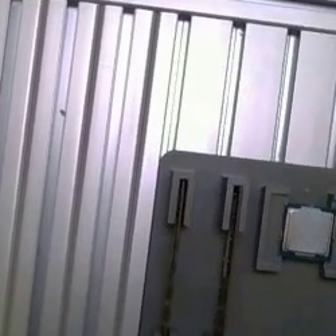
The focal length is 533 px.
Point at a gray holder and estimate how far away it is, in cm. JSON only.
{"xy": [261, 323], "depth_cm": 37.3}
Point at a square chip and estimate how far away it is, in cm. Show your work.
Location: (304, 229)
Opposite edges: (303, 259), (311, 207)
Apparent size = sqrt((311 - 303)^2 + (259 - 207)^2) = 53 px
Real size: about 3.6 cm
Distance from the camera = focal length * real size / apparent size = 533 * 3.6 / 53 = 36.2 cm
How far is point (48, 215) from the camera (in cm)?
37.7
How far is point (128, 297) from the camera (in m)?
0.378
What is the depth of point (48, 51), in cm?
37.6
